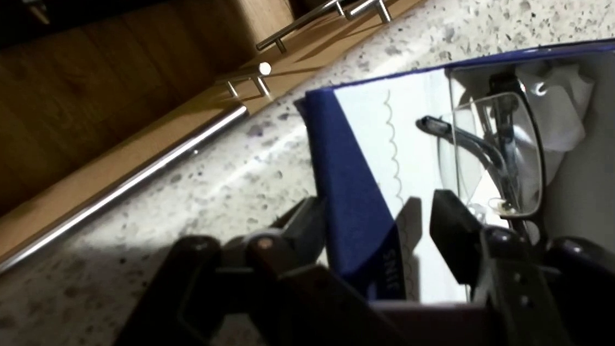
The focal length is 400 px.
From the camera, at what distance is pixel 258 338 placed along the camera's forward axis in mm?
169

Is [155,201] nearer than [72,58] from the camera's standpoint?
Yes

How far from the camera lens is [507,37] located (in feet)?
0.644

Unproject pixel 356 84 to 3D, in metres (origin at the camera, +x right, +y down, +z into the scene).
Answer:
(0.021, -0.037, 0.168)

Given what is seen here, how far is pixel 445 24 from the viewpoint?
0.182 metres

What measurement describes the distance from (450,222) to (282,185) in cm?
6.6

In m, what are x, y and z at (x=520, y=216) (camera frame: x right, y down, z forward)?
(0.105, 0.021, 0.200)

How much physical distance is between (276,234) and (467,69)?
118 mm

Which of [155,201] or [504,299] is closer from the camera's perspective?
[504,299]

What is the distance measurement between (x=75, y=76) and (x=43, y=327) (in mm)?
1036

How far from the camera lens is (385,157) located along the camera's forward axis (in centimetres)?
17.9

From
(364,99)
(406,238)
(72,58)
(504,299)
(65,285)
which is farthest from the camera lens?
(72,58)

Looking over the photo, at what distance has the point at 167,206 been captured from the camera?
15.1 centimetres

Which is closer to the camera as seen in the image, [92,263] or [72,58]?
[92,263]

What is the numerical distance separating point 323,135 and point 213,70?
102.8cm

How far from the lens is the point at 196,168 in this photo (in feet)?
0.517

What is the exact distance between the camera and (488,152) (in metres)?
0.194

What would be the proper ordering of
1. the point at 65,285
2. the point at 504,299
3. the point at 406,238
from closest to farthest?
the point at 504,299 → the point at 65,285 → the point at 406,238

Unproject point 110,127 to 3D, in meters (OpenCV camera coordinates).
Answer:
(-0.522, -0.122, 1.054)

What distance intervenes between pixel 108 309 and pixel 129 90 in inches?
40.31

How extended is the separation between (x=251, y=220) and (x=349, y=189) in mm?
43

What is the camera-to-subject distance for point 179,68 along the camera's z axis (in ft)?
3.550

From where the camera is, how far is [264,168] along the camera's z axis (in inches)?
6.28
